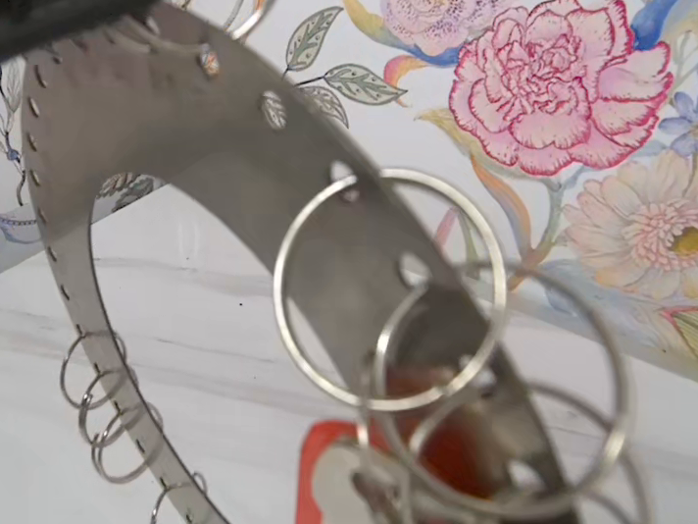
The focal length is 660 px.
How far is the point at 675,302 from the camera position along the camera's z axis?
0.555 m

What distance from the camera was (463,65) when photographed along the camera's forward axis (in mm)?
575

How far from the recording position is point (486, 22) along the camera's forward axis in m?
0.547

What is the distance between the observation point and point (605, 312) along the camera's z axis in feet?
1.942

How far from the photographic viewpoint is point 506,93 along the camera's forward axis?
0.563m

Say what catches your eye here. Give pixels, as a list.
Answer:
- red-tagged key (318,496)
- keyring (218,118)

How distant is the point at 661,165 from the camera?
523 millimetres

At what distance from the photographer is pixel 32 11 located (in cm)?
6.3
